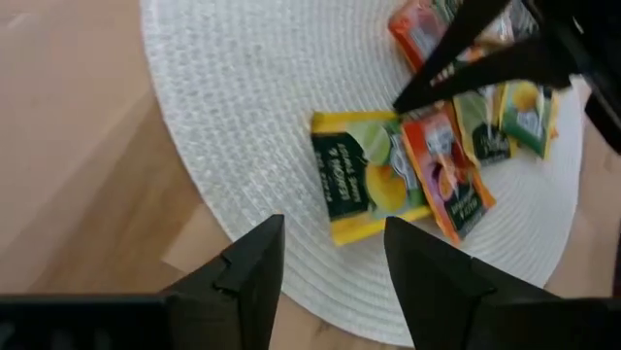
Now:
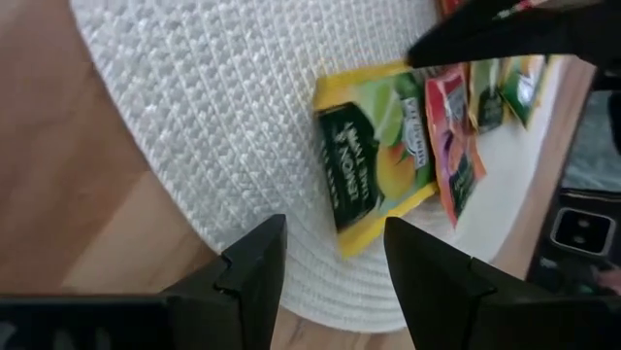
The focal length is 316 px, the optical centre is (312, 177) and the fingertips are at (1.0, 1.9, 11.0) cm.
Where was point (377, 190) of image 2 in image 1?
[368, 197]
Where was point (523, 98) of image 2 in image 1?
[530, 131]
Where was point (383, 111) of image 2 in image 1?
[372, 141]
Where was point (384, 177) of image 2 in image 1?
[375, 189]
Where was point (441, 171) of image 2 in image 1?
[433, 195]
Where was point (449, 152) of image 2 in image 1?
[439, 179]
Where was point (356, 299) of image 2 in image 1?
[371, 306]
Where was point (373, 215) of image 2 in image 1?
[367, 217]
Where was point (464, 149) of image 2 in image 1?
[458, 178]
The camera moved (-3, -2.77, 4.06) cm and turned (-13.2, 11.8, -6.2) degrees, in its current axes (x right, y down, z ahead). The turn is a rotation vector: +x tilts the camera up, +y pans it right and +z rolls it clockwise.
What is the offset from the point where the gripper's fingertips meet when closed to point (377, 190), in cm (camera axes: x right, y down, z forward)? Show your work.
Match in image 1: (368, 197)
Lens distortion: small
With the camera's turn undone = (368, 197) rotated by (13.2, -11.8, 6.2) degrees = (304, 126)
Parallax in x = 304 - 377 = -73 px
Pixels from centre = 304 - 312 = -8 px
Depth = (focal length * move right - pixels from centre * move ahead) / parallax = (316 * (-3) - (-8) * 4.06) / (-73) = (-948 - (-32.48)) / (-73) = -915.52 / (-73) = 12.5 cm
Right of the camera = (x - centre x) * depth / focal length = (377 - 312) * 12.5 / 316 = 2.6 cm
Down from the camera = (y - centre y) * depth / focal length = (190 - 177) * 12.5 / 316 = 0.5 cm
Offset = (right, down, depth) - fingertips = (2.6, 0.5, 12.5) - (1.0, 1.9, 11.0) = (1.6, -1.4, 1.5) cm
Between the fingers? no
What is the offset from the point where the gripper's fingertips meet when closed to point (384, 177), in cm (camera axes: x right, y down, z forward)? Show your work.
Match in image 1: (375, 189)
Lens distortion: small
With the camera's turn undone = (375, 189) rotated by (13.2, -11.8, 6.2) degrees = (312, 119)
Parallax in x = 312 - 384 = -72 px
Pixels from centre = 312 - 312 = 0 px
Depth = (focal length * move right - pixels from centre * move ahead) / parallax = (316 * (-3) - 0 * 4.06) / (-72) = (-948 - 0) / (-72) = -948 / (-72) = 13.2 cm
Right of the camera = (x - centre x) * depth / focal length = (384 - 312) * 13.2 / 316 = 3.0 cm
Down from the camera = (y - centre y) * depth / focal length = (177 - 177) * 13.2 / 316 = 0.0 cm
Offset = (right, down, depth) - fingertips = (3.0, 0.0, 13.2) - (1.0, 1.9, 11.0) = (2.0, -1.9, 2.2) cm
Between the fingers? no
